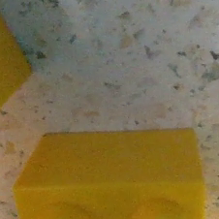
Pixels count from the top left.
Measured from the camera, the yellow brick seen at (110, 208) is 6.4 centimetres away.
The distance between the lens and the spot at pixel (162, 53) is 7.1 centimetres.
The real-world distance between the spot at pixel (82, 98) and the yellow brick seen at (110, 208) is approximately 2.3 centimetres.
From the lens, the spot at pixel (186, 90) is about 7.3 centimetres away.
